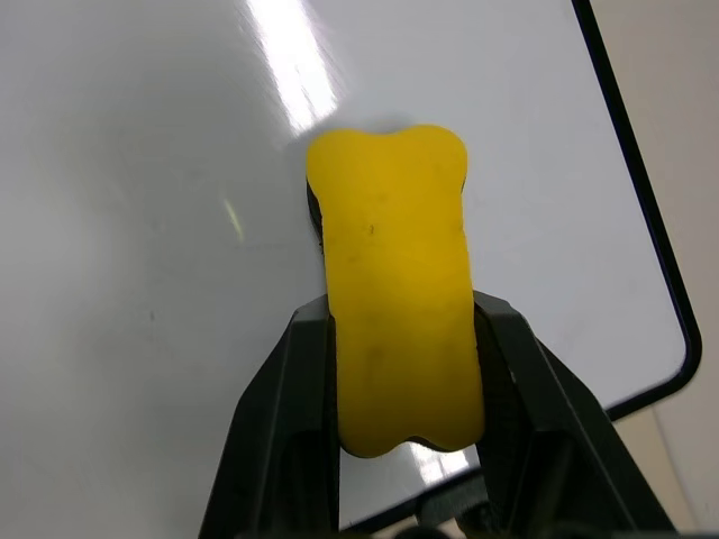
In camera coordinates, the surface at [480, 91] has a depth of 4.6 in.
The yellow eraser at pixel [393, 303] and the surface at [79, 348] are 3.1 in apart.
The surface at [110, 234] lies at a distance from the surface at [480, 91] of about 4.0 in.
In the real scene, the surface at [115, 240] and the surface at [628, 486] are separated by 4.4 in, point to point.
